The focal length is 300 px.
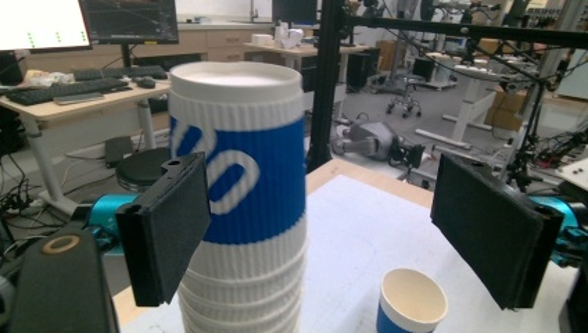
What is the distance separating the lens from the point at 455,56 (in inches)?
91.28

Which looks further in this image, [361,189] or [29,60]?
[29,60]

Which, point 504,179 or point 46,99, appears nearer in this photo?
point 46,99

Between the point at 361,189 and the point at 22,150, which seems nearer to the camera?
the point at 361,189

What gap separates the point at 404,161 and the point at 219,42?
6.383ft

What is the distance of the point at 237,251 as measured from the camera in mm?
143

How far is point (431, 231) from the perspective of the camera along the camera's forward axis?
0.609 m

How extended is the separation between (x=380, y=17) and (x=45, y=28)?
141.2 centimetres

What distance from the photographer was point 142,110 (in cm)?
178.3

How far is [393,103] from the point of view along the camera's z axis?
3443 millimetres

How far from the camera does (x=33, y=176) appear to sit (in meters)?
1.833

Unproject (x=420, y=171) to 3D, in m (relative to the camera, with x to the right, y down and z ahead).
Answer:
(0.862, 0.036, 2.046)

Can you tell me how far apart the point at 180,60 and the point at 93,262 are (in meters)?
2.812

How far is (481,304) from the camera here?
1.501 ft

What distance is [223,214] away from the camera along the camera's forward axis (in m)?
0.134

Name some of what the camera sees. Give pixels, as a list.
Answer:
- top cup (239,160)

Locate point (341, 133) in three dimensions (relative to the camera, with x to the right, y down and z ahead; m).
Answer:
(0.394, -0.266, 2.497)

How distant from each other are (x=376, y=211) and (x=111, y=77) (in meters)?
1.521
